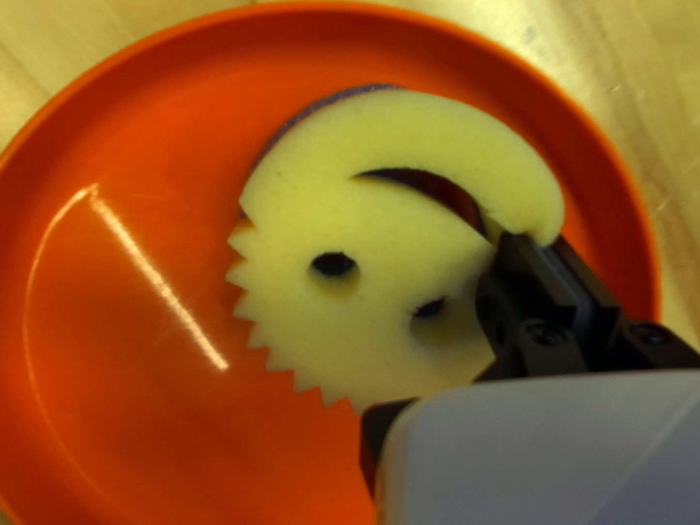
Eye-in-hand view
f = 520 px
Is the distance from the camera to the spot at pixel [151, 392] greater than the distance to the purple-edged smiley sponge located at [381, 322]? yes
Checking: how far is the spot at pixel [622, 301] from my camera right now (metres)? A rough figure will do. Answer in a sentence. From where the picture was taken, the spot at pixel [622, 301] is about 0.20 metres away.
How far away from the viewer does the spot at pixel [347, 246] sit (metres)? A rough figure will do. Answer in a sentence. The estimated depth of the spot at pixel [347, 246] from the camera is 0.15 metres.
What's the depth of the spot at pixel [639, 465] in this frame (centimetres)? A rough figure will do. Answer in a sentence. The estimated depth of the spot at pixel [639, 465] from the camera is 7 centimetres.
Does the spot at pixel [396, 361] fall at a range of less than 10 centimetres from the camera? no
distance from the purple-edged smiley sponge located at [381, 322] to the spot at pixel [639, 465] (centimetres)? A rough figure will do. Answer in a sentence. Measured in 3D, the distance from the purple-edged smiley sponge located at [381, 322] to the spot at pixel [639, 465] is 10 centimetres.
